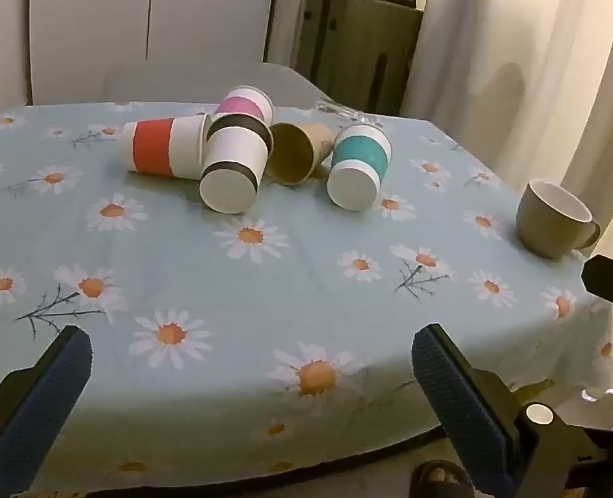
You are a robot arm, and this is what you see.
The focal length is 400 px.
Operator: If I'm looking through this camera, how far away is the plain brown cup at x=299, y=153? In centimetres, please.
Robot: roughly 43.0 centimetres
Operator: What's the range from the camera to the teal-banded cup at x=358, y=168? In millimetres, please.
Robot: roughly 401 millimetres
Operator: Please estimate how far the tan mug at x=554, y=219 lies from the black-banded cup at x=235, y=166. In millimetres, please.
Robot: roughly 365 millimetres
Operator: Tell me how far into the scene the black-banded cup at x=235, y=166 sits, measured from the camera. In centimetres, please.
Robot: roughly 35.1 centimetres
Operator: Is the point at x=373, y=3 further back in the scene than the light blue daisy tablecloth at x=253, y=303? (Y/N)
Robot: Y
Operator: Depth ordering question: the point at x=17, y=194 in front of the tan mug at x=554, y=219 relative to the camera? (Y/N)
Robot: Y
